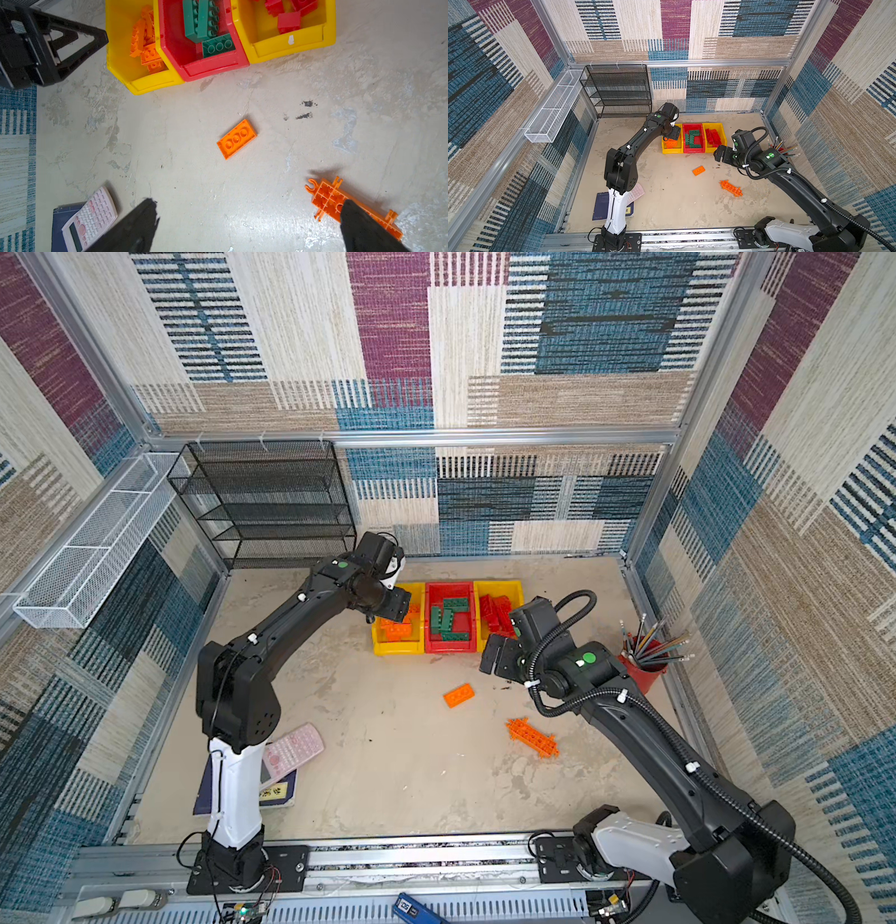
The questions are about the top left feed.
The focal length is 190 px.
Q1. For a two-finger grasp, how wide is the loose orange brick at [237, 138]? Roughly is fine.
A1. 3 centimeters.

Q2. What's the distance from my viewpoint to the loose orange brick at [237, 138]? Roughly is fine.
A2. 31 centimeters.

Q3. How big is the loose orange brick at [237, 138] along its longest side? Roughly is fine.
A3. 7 centimeters.

